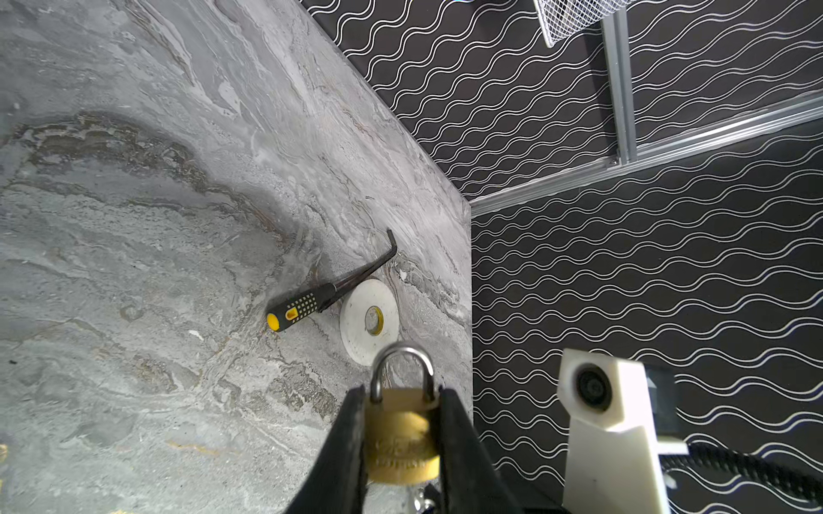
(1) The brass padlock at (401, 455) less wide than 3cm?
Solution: yes
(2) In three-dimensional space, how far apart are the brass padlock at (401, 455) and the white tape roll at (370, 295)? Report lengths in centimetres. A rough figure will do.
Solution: 38cm
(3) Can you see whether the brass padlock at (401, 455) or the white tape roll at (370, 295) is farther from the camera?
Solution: the white tape roll
